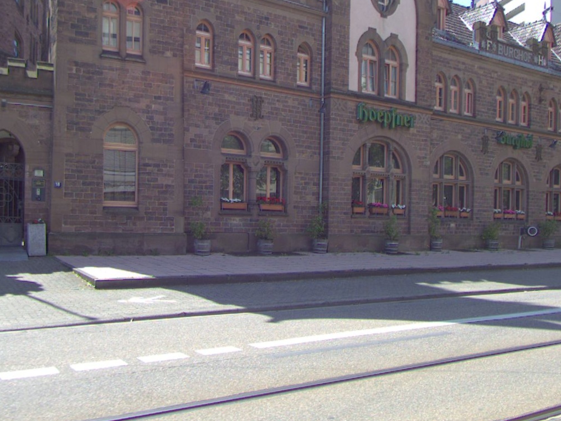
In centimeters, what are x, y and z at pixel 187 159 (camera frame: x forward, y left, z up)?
(1597, 278, 144)

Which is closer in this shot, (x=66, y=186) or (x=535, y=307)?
(x=535, y=307)

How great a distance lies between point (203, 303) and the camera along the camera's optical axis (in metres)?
8.92

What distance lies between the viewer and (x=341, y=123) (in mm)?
19080

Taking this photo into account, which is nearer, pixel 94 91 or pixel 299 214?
pixel 94 91

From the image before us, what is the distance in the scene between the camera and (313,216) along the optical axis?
722 inches

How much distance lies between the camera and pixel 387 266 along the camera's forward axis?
597 inches

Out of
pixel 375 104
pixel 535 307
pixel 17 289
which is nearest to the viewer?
pixel 17 289

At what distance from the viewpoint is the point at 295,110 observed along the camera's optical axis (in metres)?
18.4

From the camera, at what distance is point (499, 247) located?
2240 centimetres

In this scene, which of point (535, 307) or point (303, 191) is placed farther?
point (303, 191)

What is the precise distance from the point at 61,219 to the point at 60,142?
1.94 m

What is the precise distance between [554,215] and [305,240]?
52.2ft

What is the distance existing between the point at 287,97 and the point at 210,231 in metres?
5.11

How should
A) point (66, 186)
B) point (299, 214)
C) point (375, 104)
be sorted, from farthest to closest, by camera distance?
1. point (375, 104)
2. point (299, 214)
3. point (66, 186)

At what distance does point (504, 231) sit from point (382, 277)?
14.0 meters

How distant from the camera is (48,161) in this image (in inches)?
531

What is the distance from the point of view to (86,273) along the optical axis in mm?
10442

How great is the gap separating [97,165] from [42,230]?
214 centimetres

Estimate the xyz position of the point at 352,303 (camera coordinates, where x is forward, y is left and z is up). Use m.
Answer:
(10.14, -1.28, -1.63)

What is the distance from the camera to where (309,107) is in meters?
18.8

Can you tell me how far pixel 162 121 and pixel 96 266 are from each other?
208 inches

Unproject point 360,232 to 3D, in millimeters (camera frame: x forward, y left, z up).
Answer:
(19548, -2756, -768)
